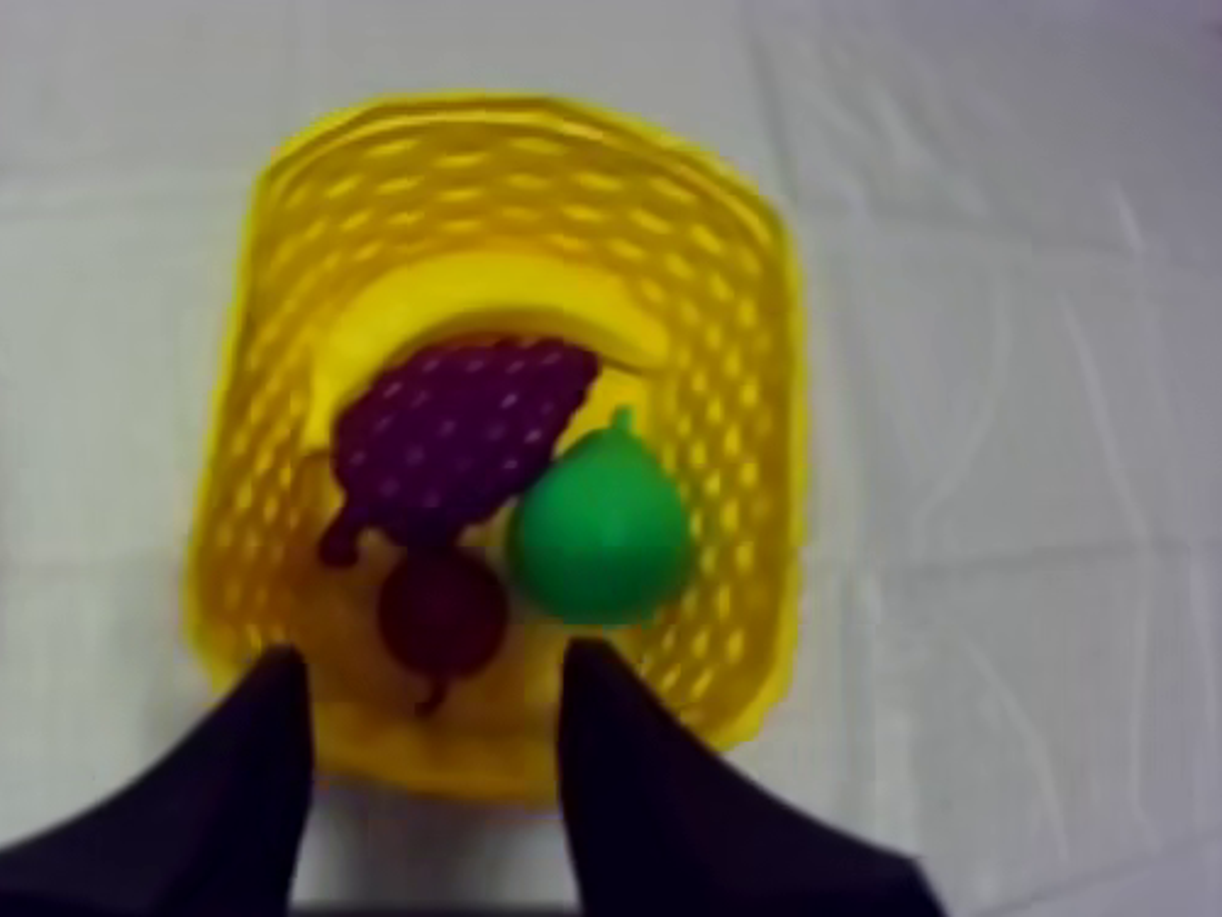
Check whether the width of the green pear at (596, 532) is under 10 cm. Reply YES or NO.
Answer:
YES
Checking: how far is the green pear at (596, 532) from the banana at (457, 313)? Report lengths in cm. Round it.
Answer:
10
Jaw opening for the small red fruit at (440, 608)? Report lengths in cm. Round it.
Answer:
5
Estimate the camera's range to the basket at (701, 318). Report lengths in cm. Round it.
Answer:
35
